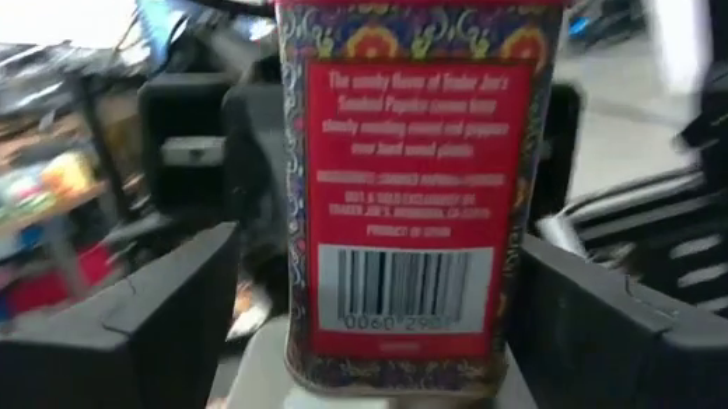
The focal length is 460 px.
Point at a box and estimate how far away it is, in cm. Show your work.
Pixel: (408, 157)
Edge pixels: (287, 175), (534, 175)
Size in the image = 534 - 287 = 247 px
True size ≈ 4.2 cm
Distance from the camera = focal length * true size / size in the image = 460 * 4.2 / 247 = 7.8 cm
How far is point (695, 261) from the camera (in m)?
0.566
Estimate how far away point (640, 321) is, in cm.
6.2
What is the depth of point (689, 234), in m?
0.568
